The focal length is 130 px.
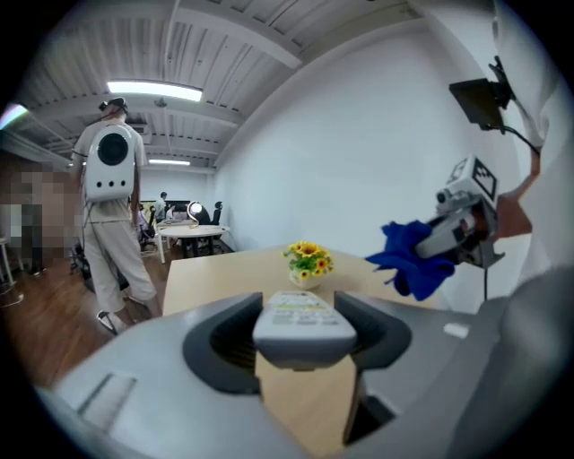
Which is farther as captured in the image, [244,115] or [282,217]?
[244,115]

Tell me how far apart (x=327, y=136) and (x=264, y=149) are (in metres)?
0.98

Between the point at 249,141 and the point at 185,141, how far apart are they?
2.30 metres

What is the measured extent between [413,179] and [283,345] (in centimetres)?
86.5

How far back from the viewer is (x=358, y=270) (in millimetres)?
603

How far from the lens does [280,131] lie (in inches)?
52.47

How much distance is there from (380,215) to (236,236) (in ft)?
7.84

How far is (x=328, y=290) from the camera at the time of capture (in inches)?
17.77

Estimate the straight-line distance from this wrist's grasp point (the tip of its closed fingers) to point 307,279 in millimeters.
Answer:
353

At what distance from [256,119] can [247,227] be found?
1.72m

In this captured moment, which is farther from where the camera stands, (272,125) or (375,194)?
(272,125)

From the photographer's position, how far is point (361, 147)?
2.393 ft

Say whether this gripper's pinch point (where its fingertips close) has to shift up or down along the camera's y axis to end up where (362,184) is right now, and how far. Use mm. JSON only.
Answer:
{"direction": "up", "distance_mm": 329}

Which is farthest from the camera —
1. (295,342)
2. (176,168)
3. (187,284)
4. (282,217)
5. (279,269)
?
(176,168)

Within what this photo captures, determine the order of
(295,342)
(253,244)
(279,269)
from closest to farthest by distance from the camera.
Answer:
1. (295,342)
2. (279,269)
3. (253,244)

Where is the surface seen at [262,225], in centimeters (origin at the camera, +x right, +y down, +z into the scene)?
(-36.1, -3.6, 170.8)

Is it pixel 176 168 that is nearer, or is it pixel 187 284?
pixel 187 284

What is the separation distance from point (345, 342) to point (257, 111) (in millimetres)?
2567

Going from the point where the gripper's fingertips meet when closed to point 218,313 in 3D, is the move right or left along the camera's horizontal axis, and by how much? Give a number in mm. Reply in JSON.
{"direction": "left", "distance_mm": 51}

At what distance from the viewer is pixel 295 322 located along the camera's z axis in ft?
0.25

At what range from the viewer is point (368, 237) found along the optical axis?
30.00 inches

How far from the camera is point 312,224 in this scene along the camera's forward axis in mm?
1100

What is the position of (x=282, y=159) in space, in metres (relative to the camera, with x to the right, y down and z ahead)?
(-0.078, -0.729, 1.325)

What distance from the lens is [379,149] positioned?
0.65 m

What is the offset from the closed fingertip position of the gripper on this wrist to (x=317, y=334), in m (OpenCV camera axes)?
(0.008, 0.007, -0.046)

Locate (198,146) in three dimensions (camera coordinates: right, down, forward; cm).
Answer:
(-240.5, -214.9, 281.7)

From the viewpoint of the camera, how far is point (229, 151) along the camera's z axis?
8.798ft
